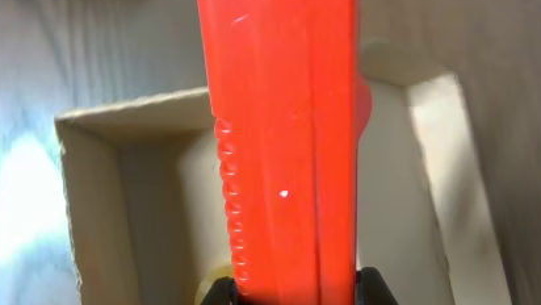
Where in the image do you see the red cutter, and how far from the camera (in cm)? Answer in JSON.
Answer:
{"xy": [280, 115], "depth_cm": 6.8}

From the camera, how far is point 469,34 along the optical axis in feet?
1.14

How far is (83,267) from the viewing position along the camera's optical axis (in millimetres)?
224

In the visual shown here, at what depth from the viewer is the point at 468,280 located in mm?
326

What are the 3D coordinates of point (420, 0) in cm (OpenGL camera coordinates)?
(12.7, 12.8, -34.9)

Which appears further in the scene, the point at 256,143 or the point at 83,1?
the point at 83,1

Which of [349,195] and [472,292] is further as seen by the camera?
[472,292]

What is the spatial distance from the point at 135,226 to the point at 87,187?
0.07 meters

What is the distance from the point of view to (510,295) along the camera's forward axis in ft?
1.07

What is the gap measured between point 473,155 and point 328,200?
30.7cm

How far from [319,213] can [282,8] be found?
3.4cm

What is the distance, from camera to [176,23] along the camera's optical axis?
33.2 cm

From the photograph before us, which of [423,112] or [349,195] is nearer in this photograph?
[349,195]

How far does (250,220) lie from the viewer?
0.08 metres

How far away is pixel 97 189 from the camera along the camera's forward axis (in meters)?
0.27

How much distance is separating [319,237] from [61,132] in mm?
199

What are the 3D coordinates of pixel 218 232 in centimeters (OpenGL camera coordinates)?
(-3.7, -5.8, -31.5)

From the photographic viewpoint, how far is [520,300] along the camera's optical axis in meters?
0.33
